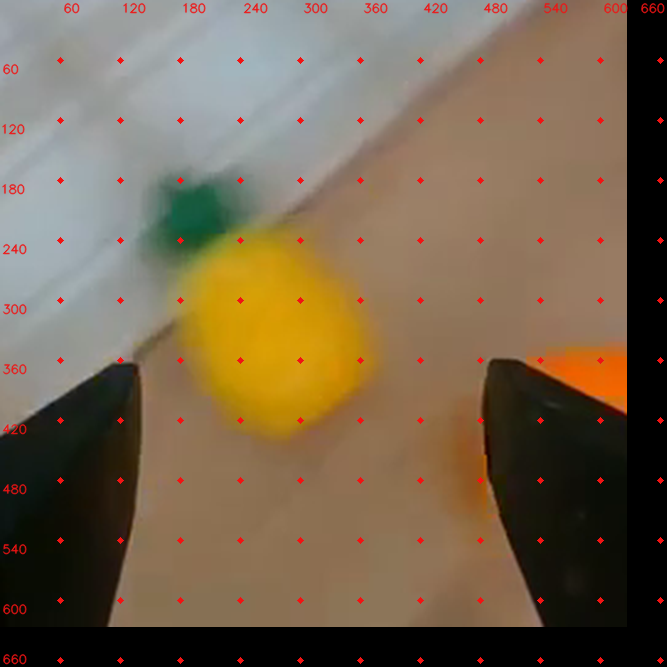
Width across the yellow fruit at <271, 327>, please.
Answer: 4.5 cm
